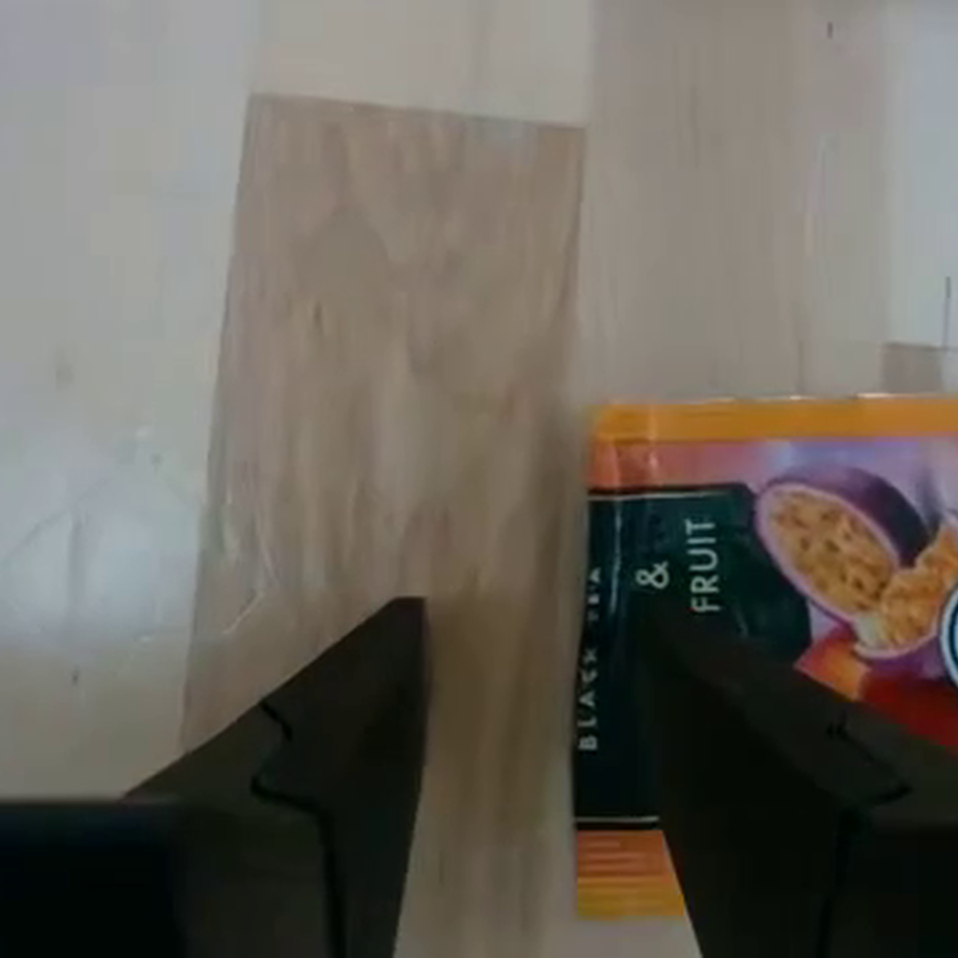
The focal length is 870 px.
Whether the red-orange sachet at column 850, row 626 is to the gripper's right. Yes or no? Yes.
